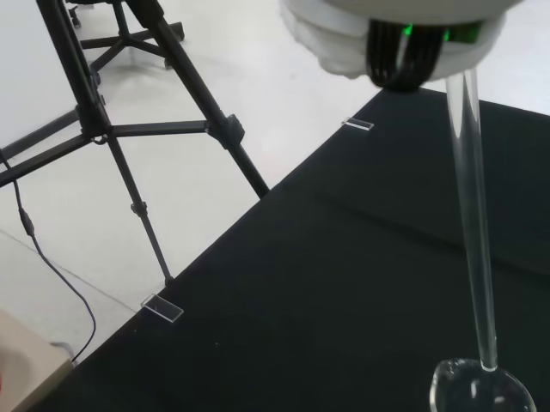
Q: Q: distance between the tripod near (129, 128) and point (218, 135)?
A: Just about 13.7 cm.
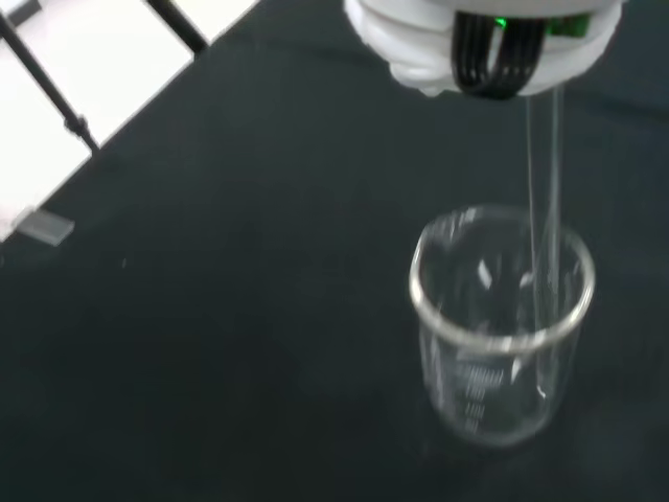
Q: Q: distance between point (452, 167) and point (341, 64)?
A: Just about 15.3 cm.
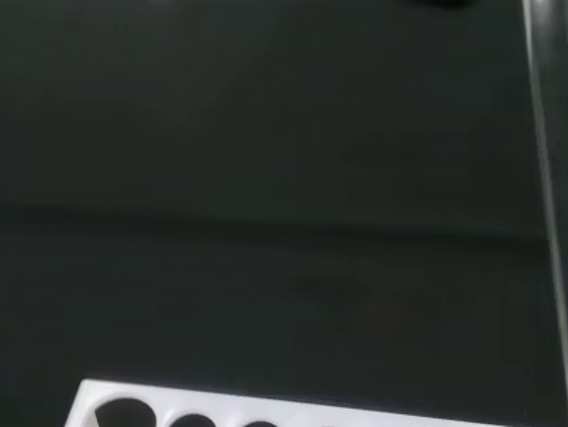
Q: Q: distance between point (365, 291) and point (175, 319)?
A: Just about 11.7 cm.
